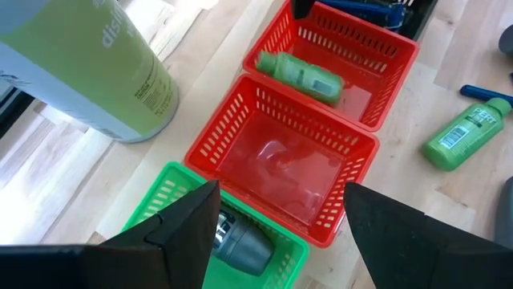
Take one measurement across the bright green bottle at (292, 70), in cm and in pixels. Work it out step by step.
True size ≈ 10.0 cm
Edges: (259, 55), (341, 93)
Size in the image = √((341 - 259)² + (93 - 55)²) = 90 px
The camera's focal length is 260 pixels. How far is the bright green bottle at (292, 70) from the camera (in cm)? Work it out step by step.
Distance = focal length × true size / size in the image = 260 × 10.0 / 90 = 28.9 cm
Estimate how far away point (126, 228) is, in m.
0.23
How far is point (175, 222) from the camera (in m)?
0.07
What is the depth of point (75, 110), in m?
0.22
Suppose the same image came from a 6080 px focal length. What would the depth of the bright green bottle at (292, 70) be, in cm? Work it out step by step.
Distance = focal length × true size / size in the image = 6080 × 10.0 / 90 = 675.6 cm
